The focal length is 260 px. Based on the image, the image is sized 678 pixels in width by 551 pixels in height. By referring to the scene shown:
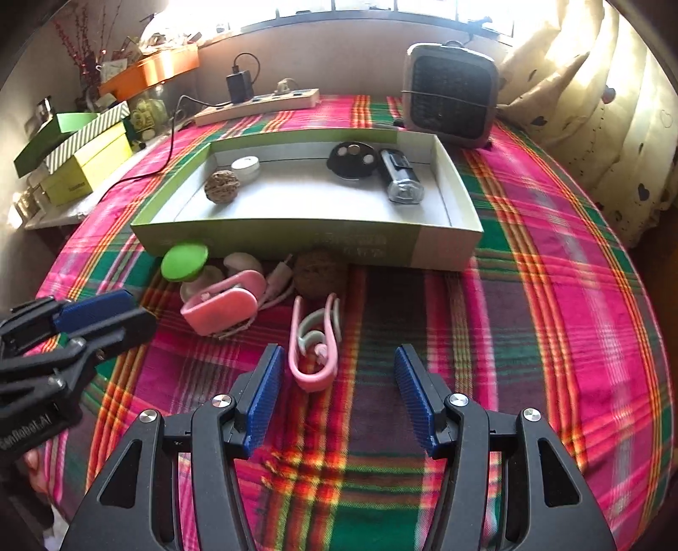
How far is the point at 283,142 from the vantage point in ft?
0.764

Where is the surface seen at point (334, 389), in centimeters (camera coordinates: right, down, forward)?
(-0.1, 5.0, 11.8)

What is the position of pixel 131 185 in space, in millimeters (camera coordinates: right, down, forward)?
(-309, -148, 280)

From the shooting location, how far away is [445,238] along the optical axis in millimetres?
133

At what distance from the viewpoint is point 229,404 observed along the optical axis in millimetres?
73

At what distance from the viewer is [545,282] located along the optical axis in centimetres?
14.7

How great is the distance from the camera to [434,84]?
0.220 meters

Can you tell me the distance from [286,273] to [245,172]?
13.5 cm

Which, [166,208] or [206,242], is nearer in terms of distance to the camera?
[206,242]

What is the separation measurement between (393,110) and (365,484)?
0.486 meters

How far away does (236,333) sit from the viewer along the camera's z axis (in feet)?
0.448

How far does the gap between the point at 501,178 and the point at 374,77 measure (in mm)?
431

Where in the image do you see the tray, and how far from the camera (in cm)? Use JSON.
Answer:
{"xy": [262, 245], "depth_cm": 15.1}

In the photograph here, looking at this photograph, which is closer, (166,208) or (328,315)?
(328,315)

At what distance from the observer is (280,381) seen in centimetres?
11.3

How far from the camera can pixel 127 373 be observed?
0.394ft

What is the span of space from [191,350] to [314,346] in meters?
0.074

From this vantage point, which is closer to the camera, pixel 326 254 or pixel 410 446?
pixel 410 446
